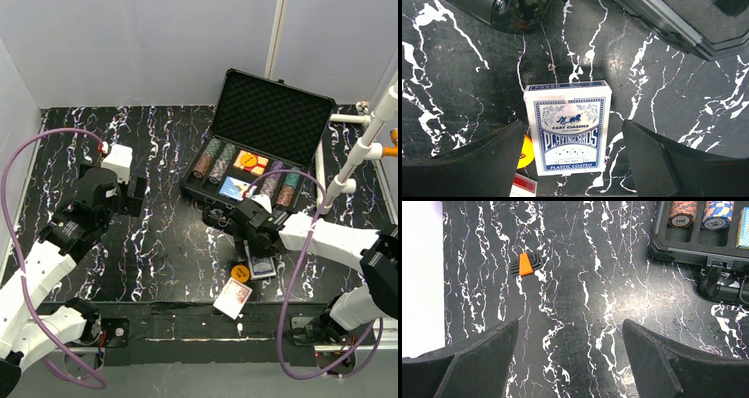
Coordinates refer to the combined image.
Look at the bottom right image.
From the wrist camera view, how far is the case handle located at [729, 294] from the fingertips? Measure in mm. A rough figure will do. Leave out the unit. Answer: 304
